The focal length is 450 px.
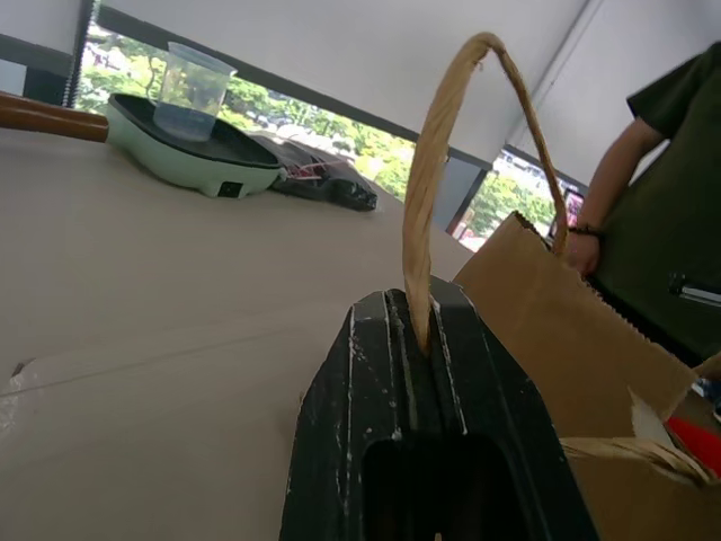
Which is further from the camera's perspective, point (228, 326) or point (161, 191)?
point (161, 191)

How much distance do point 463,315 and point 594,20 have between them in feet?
5.422

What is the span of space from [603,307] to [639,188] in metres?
0.922

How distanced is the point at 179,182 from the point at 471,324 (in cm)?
47.4

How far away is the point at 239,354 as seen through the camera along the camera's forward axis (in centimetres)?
28.5

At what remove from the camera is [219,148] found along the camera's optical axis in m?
0.569

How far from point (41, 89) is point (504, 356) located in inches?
33.20

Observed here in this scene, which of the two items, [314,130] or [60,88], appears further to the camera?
[314,130]

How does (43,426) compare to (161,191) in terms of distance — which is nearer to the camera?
(43,426)

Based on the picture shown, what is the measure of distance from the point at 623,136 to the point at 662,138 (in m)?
0.073

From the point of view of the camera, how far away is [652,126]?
36.21 inches

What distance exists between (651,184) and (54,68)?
107.1 centimetres

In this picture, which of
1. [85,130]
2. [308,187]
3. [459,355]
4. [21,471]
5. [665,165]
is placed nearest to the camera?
[459,355]

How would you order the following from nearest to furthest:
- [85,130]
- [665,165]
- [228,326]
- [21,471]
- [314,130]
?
[21,471] < [228,326] < [85,130] < [665,165] < [314,130]

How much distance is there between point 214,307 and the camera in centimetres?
31.9

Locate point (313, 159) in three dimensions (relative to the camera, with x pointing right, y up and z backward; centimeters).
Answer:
(-7.1, 15.7, -64.2)

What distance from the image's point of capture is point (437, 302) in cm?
7.4

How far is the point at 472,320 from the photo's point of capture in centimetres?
6.9

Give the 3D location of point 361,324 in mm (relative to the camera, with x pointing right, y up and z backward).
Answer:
(0, -9, -72)

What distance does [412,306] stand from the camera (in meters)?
0.071

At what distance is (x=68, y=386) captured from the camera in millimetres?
210

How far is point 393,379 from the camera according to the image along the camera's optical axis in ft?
0.201

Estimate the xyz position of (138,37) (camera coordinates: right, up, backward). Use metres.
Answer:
(-0.349, 0.357, -0.681)
